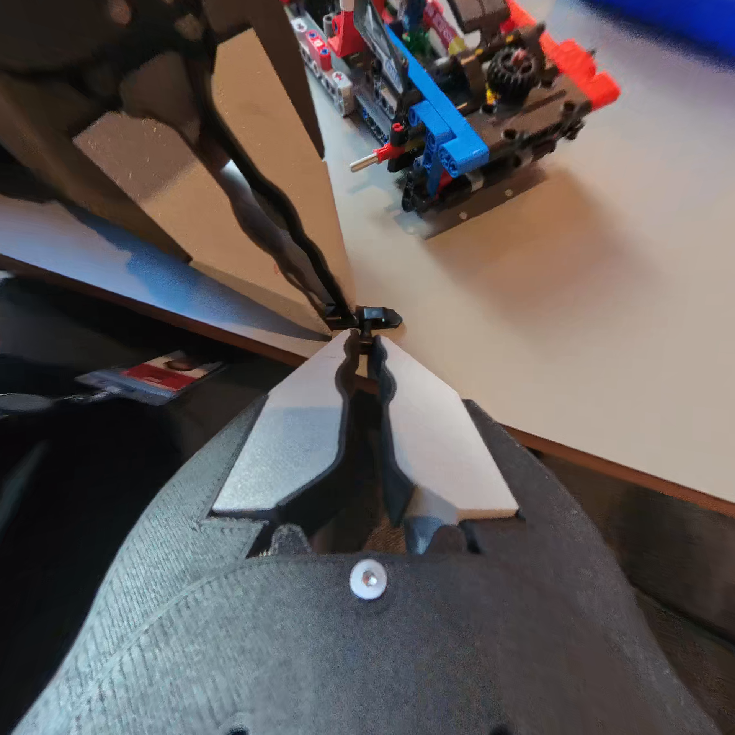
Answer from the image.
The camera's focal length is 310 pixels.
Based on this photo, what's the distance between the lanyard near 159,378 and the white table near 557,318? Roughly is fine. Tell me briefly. Straight line: 21 cm.
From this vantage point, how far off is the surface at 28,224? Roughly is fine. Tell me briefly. The depth is 18 cm.
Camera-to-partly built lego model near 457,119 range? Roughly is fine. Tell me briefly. I'd estimate 14 cm.
